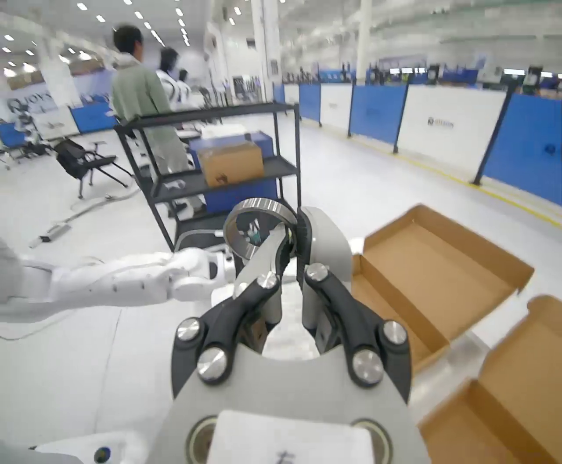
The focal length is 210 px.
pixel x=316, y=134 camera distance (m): 5.106
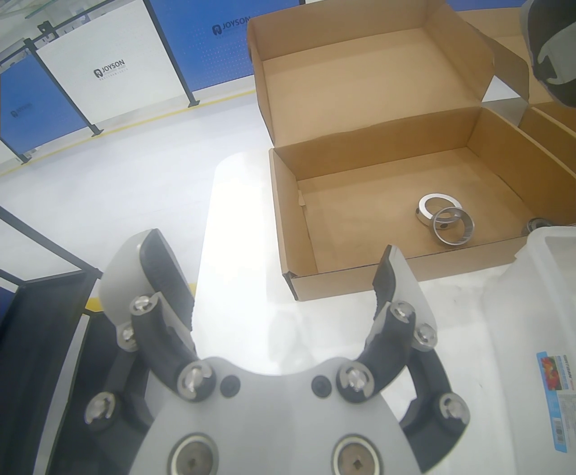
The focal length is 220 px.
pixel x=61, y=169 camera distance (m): 2.468
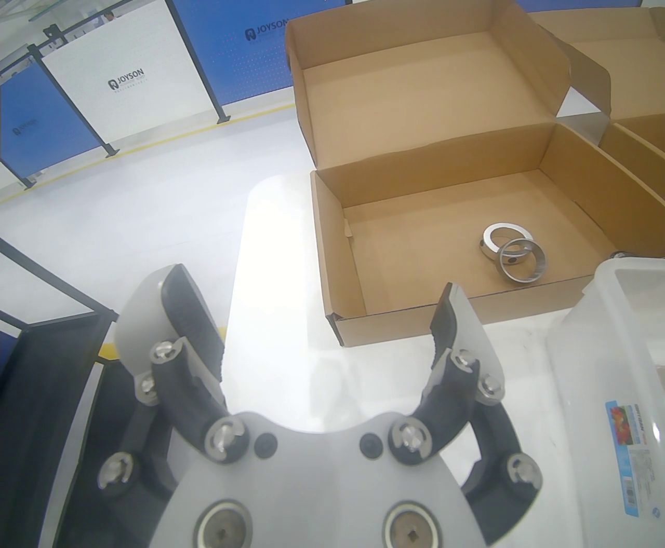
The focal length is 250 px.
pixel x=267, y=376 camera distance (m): 0.249
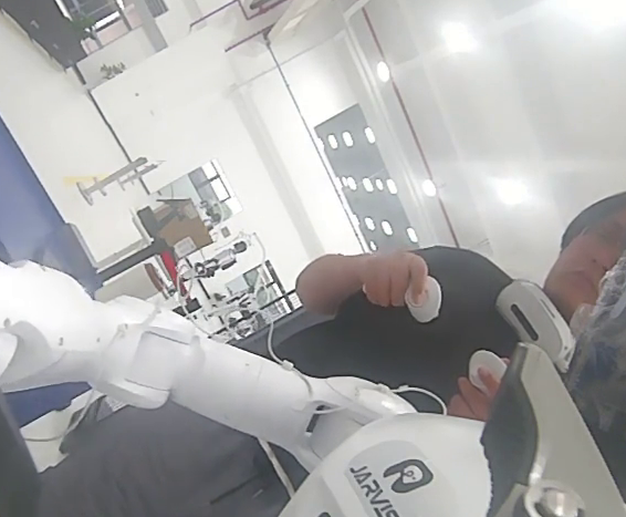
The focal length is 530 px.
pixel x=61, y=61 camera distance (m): 6.013
